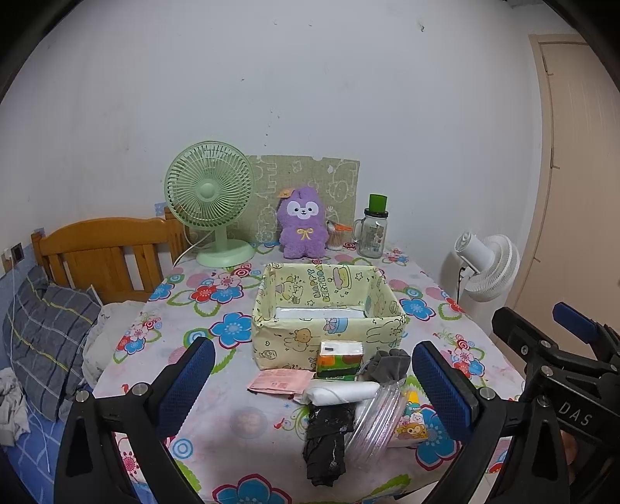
Tell me how far into the scene the grey sock near x=388, y=365 sits, measured from the camera. (Unit: centimetres) Digits only. Answer: 26.8
The green-orange tissue pack near x=339, y=359 is less than 14 cm from camera, true? Yes or no? Answer: no
how far behind the green desk fan near x=211, y=202, depth-wise, is the small toothpick jar near x=335, y=237 (centimetres)? Digits only. Answer: 23.6
Let me know the depth of the pink packet near x=281, y=381. (Unit: centimetres) Digits only. Answer: 26.5
